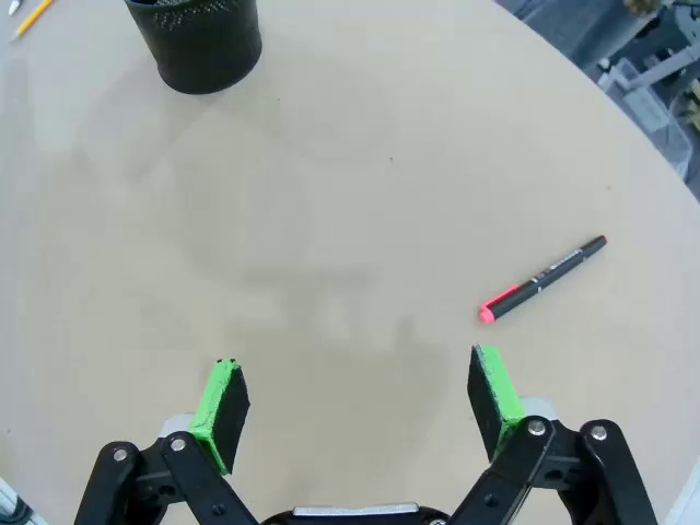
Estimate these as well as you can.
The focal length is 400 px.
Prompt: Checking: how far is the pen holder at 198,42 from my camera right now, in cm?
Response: It's roughly 19.4 cm from the lens.

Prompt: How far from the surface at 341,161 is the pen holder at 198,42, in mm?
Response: Looks like 121 mm.

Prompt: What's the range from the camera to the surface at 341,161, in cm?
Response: Somewhere near 25.7 cm.

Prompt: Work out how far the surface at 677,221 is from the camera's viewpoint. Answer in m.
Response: Close to 0.300 m.

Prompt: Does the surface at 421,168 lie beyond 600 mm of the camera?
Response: no

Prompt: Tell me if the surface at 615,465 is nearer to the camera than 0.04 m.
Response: no

